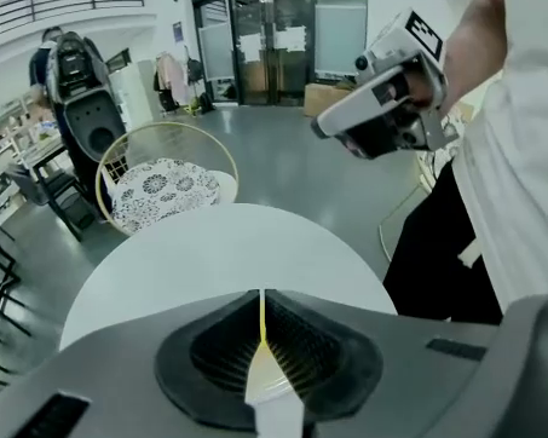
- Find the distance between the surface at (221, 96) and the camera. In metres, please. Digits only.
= 3.472
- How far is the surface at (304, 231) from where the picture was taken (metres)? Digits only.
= 0.317
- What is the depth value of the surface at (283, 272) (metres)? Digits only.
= 0.266
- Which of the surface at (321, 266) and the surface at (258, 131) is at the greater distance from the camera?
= surface at (258, 131)
